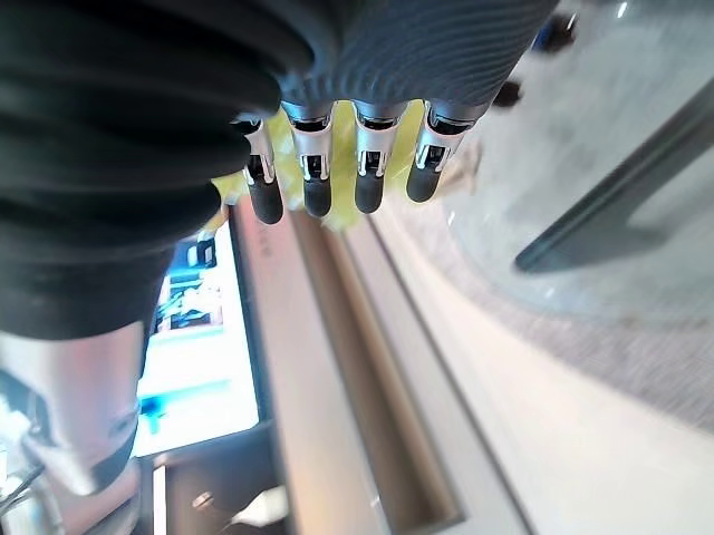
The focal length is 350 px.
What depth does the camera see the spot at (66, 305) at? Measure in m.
About 0.061 metres from the camera.

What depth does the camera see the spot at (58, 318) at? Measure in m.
About 0.062 metres from the camera.

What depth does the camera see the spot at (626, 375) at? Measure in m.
About 0.866 metres from the camera.

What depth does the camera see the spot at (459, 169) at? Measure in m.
About 0.705 metres from the camera.

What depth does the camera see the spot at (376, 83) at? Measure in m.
About 0.062 metres from the camera.

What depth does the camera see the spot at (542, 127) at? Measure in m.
About 0.573 metres from the camera.

